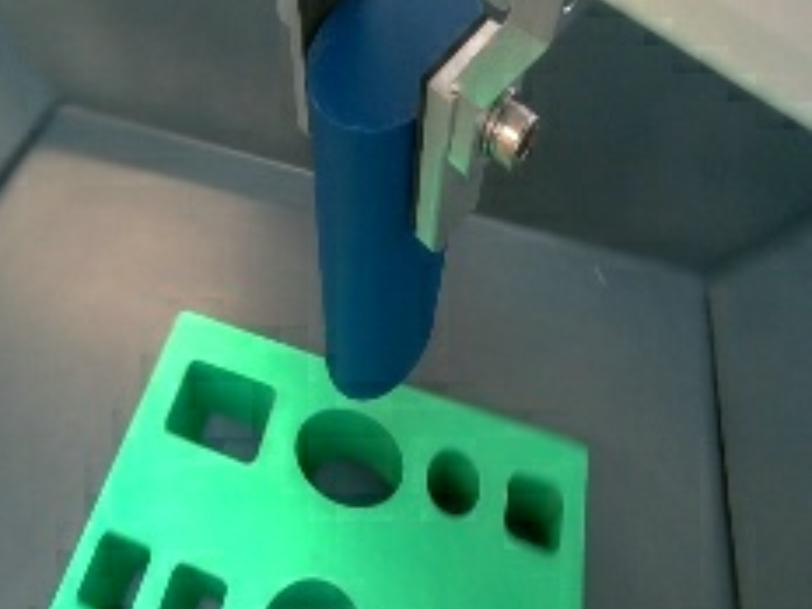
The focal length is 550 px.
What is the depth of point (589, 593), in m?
0.290
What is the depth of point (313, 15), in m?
0.133
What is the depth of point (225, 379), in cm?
30.7
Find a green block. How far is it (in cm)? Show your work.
Pixel: (474, 547)
Edges: (92, 516), (582, 516)
Apparent size = 582 - 92 = 490 px
Physical size ~ 23.6 cm
Depth = focal length * physical size / apparent size = 550 * 23.6 / 490 = 26.5 cm
